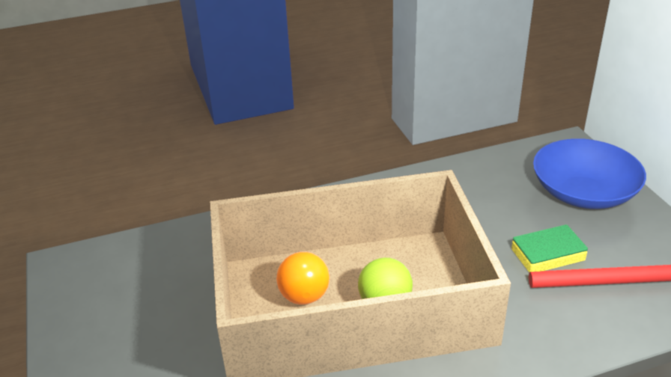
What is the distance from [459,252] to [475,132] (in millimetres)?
1666

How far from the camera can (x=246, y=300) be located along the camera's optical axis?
111.0 centimetres

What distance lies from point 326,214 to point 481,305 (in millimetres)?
301

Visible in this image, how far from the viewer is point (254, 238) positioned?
3.809 ft

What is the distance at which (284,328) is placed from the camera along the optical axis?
0.933 m

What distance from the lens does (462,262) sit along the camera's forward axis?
1.129 m

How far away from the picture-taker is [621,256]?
116.1 centimetres

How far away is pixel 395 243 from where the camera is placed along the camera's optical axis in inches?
47.30

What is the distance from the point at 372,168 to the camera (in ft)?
8.455

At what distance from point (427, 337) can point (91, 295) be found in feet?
1.715

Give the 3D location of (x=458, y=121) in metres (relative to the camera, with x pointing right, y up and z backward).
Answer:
(0.451, 0.245, -2.690)

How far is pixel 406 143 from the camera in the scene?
2.698 meters

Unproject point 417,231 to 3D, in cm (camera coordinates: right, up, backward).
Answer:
(13.5, -7.1, -121.1)

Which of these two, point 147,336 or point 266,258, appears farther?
point 266,258

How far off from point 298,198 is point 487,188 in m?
0.378

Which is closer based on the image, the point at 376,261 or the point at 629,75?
the point at 376,261

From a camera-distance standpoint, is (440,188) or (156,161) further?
(156,161)
